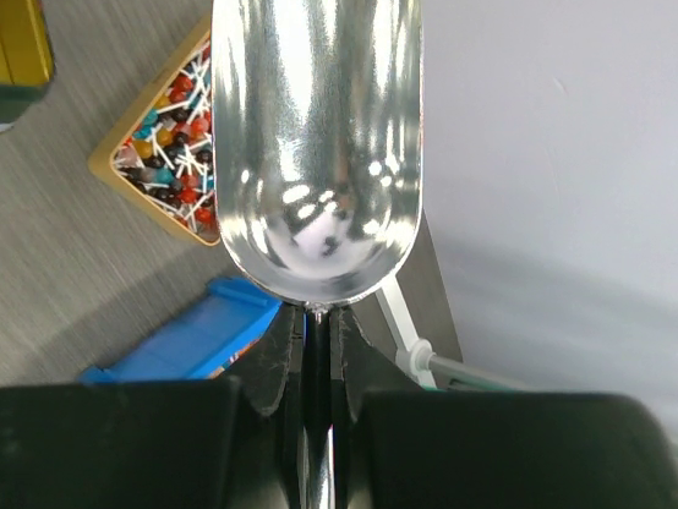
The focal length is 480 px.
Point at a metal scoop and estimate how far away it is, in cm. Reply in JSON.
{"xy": [318, 44], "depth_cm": 11.2}
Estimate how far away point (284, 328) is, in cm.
11.3
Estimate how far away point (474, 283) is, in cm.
73.0
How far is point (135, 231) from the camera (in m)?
0.411
